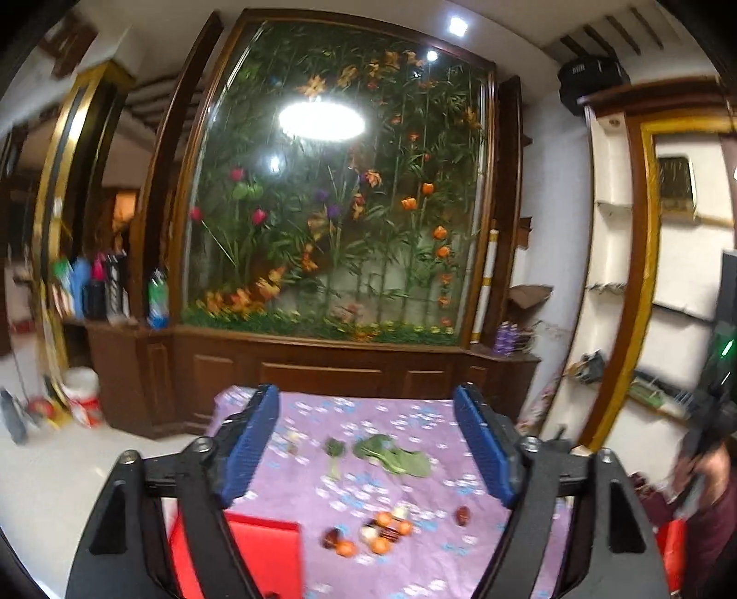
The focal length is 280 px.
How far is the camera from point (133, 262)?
120.3 cm

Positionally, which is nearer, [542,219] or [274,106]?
[274,106]

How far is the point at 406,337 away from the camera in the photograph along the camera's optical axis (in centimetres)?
172.7

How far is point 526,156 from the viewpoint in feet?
6.372

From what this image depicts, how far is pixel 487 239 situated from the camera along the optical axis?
1689 mm

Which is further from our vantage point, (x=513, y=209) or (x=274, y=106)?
(x=513, y=209)

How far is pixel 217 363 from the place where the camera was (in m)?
1.431

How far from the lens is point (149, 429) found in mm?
1248

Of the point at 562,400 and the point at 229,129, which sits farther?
the point at 562,400

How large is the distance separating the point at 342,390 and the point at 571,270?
1733 millimetres

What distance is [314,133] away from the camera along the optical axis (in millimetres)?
1327

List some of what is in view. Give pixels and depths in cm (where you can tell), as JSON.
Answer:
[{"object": "leafy greens", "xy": [394, 454], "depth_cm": 67.4}, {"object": "cabinet", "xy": [323, 373], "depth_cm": 157.7}, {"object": "red box", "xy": [258, 549]}, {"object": "printed purple cloth", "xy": [461, 466], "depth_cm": 65.5}]

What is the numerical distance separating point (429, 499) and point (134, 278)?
1.751 metres

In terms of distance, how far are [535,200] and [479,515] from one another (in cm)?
227.7

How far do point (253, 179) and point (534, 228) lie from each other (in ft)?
6.738

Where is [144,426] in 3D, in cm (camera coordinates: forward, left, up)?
(123.8, 137.8, -71.9)

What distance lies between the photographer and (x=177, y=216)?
48.30 inches

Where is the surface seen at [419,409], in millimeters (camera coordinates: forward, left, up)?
(942, -185, -350)
